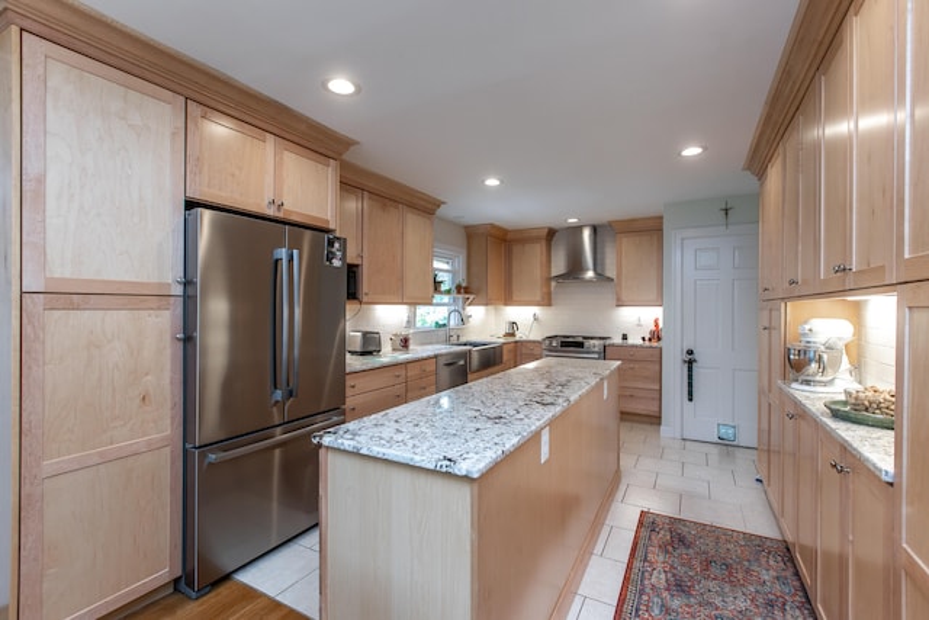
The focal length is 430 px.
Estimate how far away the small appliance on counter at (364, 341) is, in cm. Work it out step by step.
Opposite edges: (346, 342), (381, 342)
Physical span ~ 30.8 cm
Span in pixels = 381 - 346 = 35 px
Distance = focal length * physical span / span in pixels = 430 * 30.8 / 35 = 378.4 cm
